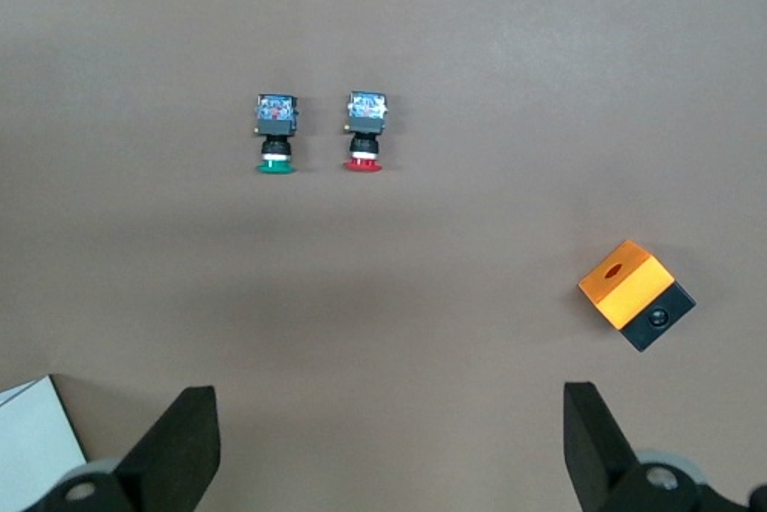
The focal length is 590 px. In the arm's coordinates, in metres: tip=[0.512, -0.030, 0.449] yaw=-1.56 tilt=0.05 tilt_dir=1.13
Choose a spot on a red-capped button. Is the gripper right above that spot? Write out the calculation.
Red-capped button: at (363, 131)
Going straight down, the gripper lands at: (433, 194)
Gap right in the image ≈ -0.068 m
Gap up in the image ≈ 0.069 m
Image right, in the arm's axes = (cos(yaw), sin(yaw)) = (cos(-1.56), sin(-1.56)) = (0.011, -1.000)
Image up, in the arm's axes = (-sin(yaw), cos(yaw)) = (1.000, 0.011)
Move = gap right · image right + gap up · image up = -0.068 · (0.011, -1.000) + 0.069 · (1.000, 0.011) = (0.068, 0.069) m
Goal = tip + move = (0.512, -0.030) + (0.068, 0.069) = (0.580, 0.039) m
Distance to move = √(0.068² + 0.069²) = 0.097 m
Lined up (within 0.02 m)? 0.097 ≥ 0.02, so no
